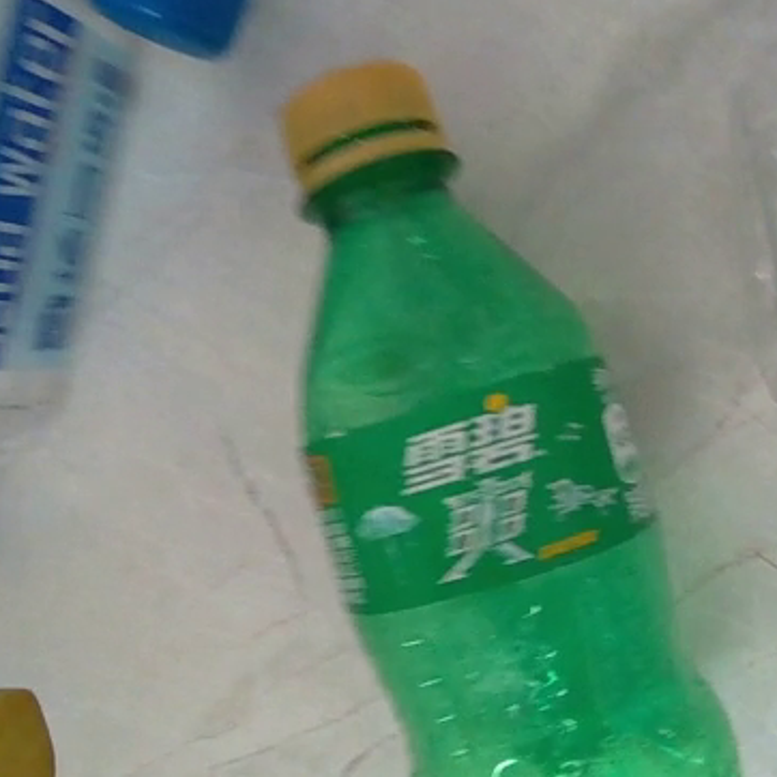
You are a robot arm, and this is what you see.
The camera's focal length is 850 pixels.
I want to touch the yellow cap. How should I move, in my own frame? Report lengths in inches. Roughly is fine. Write numbers in words. Left by one inch, then up by two inches, then forward by four inches
What's the range from the camera to the green bottle? Report lengths in inches. Roughly is fine. Write numbers in words. Five inches
